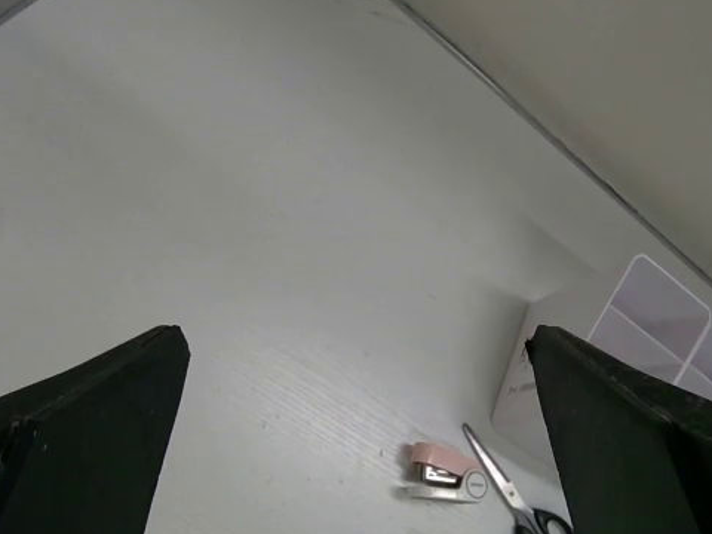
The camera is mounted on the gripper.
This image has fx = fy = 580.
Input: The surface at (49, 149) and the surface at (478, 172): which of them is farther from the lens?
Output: The surface at (478, 172).
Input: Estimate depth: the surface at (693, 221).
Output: 27.7 inches.
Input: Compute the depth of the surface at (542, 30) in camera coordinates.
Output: 24.0 inches.
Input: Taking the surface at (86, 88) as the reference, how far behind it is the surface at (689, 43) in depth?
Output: 3.7 inches.
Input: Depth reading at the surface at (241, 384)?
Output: 16.8 inches.
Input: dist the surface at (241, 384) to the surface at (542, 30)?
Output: 18.8 inches.
